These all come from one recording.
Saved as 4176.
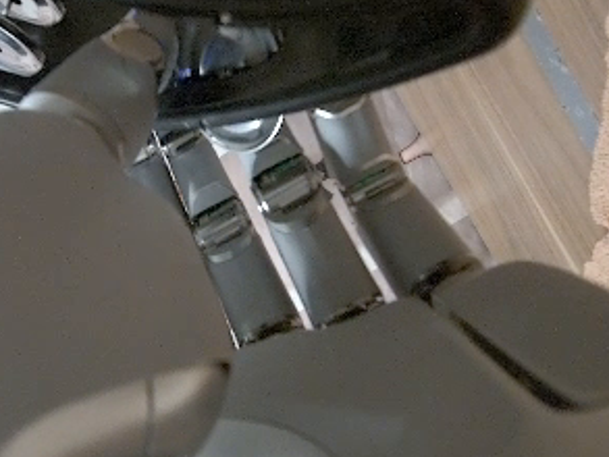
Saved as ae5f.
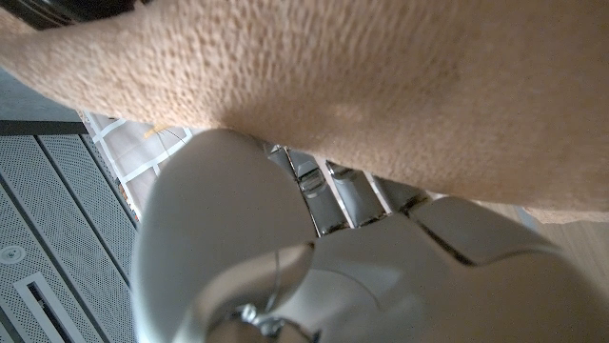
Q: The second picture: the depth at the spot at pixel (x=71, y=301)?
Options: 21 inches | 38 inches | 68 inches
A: 38 inches
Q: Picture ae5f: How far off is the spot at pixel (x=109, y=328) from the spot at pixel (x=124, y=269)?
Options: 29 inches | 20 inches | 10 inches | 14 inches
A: 10 inches
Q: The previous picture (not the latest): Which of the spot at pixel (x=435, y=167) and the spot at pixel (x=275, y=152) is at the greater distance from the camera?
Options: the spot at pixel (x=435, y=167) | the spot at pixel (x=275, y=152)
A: the spot at pixel (x=435, y=167)
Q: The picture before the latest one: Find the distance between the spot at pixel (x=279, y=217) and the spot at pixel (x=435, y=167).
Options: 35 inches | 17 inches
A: 17 inches
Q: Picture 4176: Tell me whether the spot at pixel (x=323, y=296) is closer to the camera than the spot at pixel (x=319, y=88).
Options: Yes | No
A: No
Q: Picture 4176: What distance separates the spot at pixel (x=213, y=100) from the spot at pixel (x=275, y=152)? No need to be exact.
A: 1 inch
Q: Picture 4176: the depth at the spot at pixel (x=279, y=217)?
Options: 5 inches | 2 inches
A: 5 inches
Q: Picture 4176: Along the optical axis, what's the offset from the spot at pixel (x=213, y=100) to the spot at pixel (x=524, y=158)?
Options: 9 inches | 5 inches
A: 9 inches
